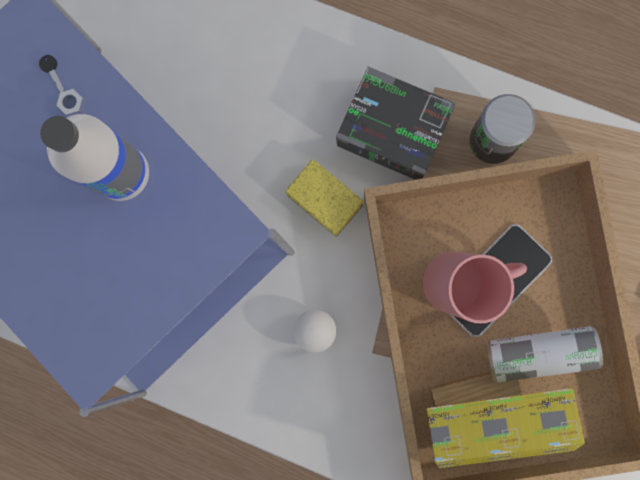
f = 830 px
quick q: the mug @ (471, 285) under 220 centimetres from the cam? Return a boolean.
True
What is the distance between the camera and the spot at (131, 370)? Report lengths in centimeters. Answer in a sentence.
In camera coordinates, the spot at (131, 370) has a depth of 112.6 centimetres.
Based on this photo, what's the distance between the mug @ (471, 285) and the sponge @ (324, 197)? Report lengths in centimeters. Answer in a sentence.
A straight line from the mug @ (471, 285) to the sponge @ (324, 197) would be 22.8 centimetres long.
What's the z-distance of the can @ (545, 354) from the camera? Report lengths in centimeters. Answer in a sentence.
From the look of it, the can @ (545, 354) is 101.2 centimetres from the camera.
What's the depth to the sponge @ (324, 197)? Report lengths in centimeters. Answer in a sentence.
The camera is separated from the sponge @ (324, 197) by 110.4 centimetres.
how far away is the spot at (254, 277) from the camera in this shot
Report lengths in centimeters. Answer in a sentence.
From where the picture was taken, the spot at (254, 277) is about 113.1 centimetres away.
